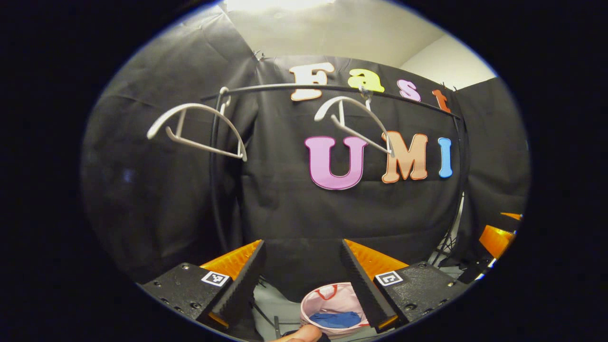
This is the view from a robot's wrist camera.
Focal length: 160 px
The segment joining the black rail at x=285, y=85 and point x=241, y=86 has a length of 0.46 m.
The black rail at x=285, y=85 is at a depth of 0.29 m.
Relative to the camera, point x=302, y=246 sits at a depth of 0.70 m.
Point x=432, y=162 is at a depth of 0.64 m.
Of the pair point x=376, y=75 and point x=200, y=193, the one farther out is point x=376, y=75.
